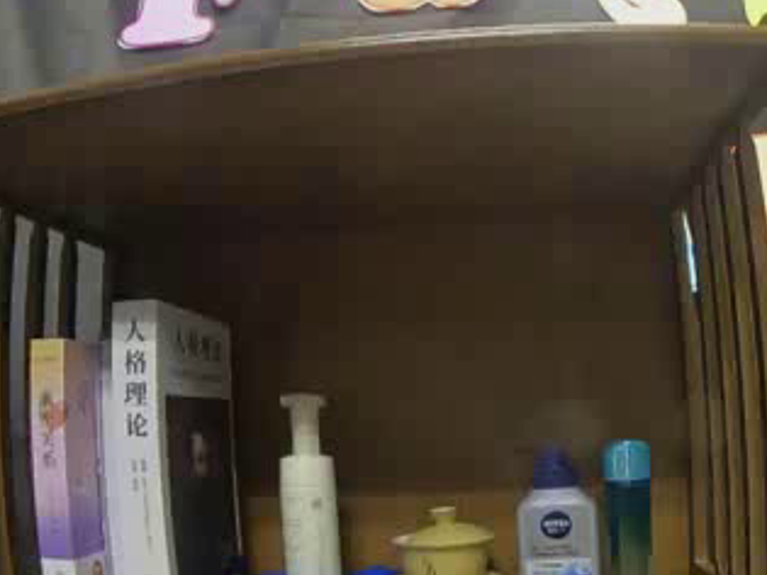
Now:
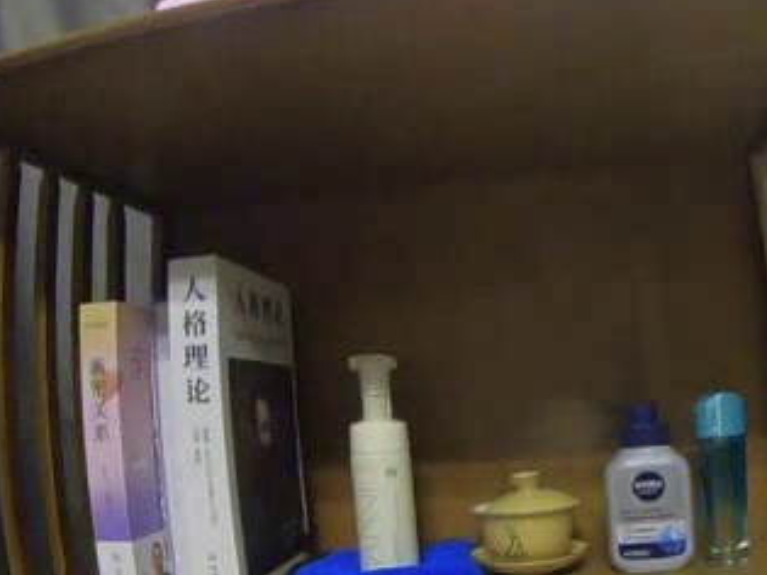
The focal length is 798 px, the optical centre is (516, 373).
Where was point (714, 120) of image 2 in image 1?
[637, 177]
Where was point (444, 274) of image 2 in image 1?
[377, 315]
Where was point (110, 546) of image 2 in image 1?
[54, 564]
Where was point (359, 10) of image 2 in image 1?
[303, 79]
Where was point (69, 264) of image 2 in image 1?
[23, 298]
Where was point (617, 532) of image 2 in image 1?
[526, 566]
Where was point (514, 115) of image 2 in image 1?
[444, 171]
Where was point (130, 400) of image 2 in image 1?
[75, 430]
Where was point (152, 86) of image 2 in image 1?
[106, 140]
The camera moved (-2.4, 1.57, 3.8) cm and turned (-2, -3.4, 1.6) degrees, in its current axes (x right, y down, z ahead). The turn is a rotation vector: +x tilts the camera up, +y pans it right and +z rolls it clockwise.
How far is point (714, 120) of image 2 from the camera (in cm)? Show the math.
Same point in image 1: (637, 177)
Lens distortion: too large to triangulate
Estimated depth ≈ 55.4 cm
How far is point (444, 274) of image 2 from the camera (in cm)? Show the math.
Same point in image 1: (377, 315)
Lens distortion: too large to triangulate
Estimated depth ≈ 67.5 cm
